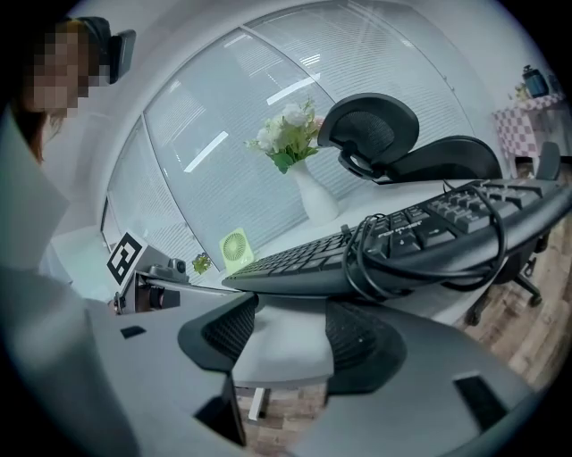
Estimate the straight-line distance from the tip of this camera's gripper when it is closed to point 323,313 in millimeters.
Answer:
50

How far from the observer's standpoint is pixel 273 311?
0.160 meters

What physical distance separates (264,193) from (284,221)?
0.176m

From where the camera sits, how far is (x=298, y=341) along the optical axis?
3.82 inches

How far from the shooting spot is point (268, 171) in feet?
2.039

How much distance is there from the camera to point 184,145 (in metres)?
0.618

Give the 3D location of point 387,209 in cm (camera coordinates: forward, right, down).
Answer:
(23.3, 19.5, -3.8)

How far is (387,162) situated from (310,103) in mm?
211

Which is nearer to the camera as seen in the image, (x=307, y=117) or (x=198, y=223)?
(x=307, y=117)

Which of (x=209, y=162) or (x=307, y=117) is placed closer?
(x=307, y=117)

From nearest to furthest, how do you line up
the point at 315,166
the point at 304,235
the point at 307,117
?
the point at 307,117 → the point at 304,235 → the point at 315,166

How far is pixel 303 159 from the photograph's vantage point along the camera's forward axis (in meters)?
0.366

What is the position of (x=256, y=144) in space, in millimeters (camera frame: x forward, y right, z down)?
(315, -85, -220)

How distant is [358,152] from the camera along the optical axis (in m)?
0.294

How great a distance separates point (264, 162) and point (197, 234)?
1.916ft

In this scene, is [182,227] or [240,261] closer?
[240,261]

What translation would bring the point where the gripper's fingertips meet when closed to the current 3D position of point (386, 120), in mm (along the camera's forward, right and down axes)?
(57, 174, -239)

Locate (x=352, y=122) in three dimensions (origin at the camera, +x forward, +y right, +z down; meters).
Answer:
(0.217, 0.128, -0.214)

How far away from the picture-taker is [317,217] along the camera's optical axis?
0.388m

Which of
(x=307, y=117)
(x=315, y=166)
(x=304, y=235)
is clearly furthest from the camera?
(x=315, y=166)

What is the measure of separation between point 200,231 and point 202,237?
0.040 m

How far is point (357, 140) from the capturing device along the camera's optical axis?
266 millimetres

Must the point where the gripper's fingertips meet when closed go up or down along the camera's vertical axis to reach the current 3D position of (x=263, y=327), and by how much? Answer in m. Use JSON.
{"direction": "down", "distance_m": 0.065}

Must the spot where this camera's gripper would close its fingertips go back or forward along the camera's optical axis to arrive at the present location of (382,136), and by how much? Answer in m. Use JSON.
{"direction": "forward", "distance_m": 0.096}

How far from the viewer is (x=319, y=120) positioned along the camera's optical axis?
0.285m

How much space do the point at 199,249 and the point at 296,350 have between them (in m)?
0.865

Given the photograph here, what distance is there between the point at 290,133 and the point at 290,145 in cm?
4.3
